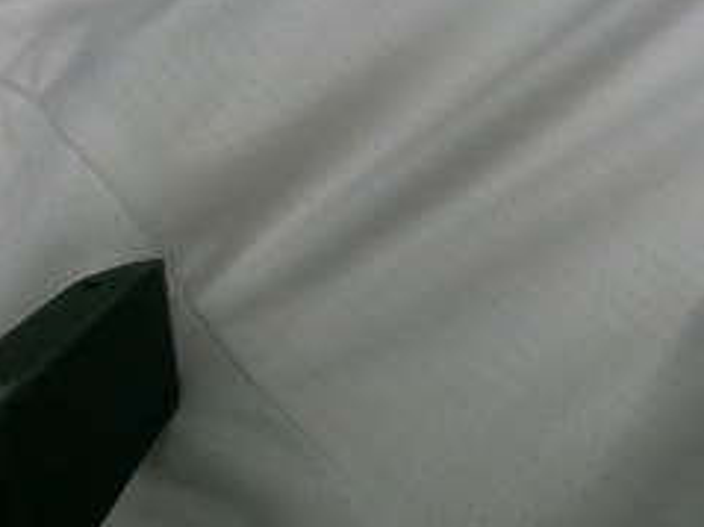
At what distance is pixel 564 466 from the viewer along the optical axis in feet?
0.378

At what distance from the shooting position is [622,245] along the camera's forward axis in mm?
105

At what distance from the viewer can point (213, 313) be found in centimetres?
11.1

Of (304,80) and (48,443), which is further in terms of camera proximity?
(304,80)

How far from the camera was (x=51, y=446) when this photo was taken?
71 mm

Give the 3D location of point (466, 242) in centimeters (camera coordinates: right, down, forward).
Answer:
(2.0, -0.4, 10.7)

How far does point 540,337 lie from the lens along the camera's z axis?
101 millimetres

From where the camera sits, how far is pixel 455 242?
0.351 ft

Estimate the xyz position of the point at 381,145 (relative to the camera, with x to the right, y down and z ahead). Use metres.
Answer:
(0.006, -0.024, 0.132)

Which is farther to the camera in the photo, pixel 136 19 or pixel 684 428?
pixel 136 19

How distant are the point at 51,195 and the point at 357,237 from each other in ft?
0.179

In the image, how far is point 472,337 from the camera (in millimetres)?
102

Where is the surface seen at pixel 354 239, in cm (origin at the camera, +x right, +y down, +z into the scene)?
(0.1, -0.4, 10.9)

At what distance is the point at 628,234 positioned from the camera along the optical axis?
0.349 ft

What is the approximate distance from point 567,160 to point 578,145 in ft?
0.038

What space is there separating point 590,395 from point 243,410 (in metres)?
0.063

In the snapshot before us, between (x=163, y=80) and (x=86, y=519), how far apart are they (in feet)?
0.292

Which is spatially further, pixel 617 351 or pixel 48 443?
pixel 617 351

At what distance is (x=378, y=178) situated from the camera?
111 millimetres

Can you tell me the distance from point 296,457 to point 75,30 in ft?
0.341

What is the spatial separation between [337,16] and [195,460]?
0.091 meters
